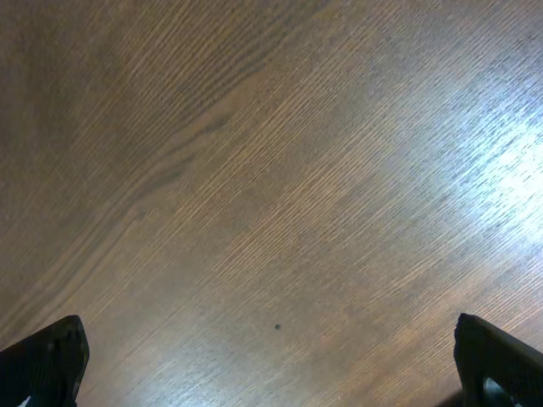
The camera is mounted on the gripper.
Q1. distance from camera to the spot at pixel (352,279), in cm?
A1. Somewhere near 29.2 cm.

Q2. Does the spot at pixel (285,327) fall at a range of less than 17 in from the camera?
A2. yes

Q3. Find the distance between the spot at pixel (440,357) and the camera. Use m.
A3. It's 0.316 m away.

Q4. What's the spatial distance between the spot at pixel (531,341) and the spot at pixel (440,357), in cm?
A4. Looks like 7.4 cm.

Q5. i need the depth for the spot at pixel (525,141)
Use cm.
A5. Roughly 25.4 cm from the viewpoint.

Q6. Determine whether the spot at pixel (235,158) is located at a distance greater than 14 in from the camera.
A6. no

